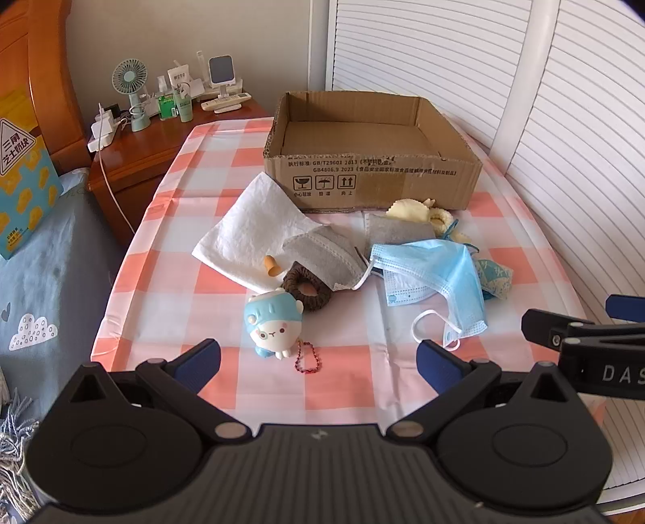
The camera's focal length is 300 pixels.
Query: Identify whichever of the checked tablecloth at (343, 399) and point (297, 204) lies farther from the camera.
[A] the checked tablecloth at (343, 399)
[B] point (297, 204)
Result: B
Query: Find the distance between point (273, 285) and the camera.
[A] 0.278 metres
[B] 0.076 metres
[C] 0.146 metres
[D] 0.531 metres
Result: A
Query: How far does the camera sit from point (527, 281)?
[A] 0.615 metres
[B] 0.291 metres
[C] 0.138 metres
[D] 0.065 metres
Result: B
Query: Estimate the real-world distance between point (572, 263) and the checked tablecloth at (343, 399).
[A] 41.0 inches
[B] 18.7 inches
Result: B
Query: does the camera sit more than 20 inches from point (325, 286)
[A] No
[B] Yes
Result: A
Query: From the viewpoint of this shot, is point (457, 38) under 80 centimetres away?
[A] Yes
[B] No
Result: A
